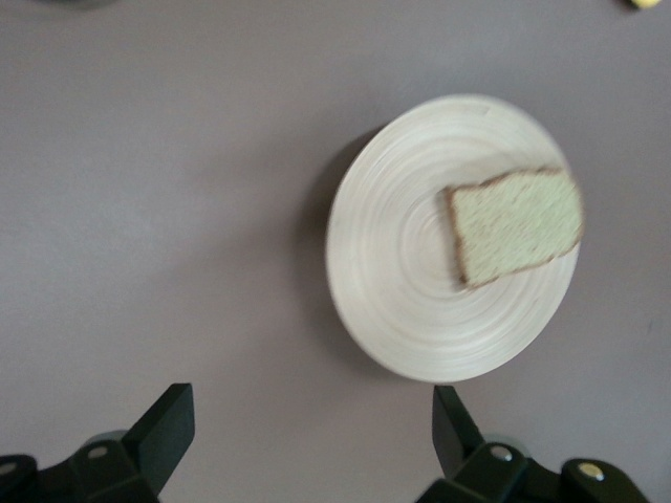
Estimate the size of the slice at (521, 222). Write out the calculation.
True size ≈ 15.1 cm
Opposite edges: (455, 239), (582, 207)
Apparent size = √((582 - 455)² + (239 - 207)²) = 131 px
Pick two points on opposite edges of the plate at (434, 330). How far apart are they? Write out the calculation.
True size ≈ 30.8 cm
Opposite edges: (434, 101), (466, 379)
Apparent size = √((466 - 434)² + (379 - 101)²) = 280 px
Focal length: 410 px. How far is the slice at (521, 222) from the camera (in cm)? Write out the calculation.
Distance from the camera = focal length · true size / apparent size = 410 · 15.1 / 131 = 47.3 cm
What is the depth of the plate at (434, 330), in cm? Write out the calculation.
Distance from the camera = focal length · true size / apparent size = 410 · 30.8 / 280 = 45.1 cm
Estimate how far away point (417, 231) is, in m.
0.444
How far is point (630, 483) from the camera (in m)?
0.093
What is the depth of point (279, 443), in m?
0.456
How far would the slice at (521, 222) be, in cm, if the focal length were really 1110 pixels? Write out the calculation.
Distance from the camera = focal length · true size / apparent size = 1110 · 15.1 / 131 = 127.9 cm
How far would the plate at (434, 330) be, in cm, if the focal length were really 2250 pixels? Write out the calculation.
Distance from the camera = focal length · true size / apparent size = 2250 · 30.8 / 280 = 247.5 cm
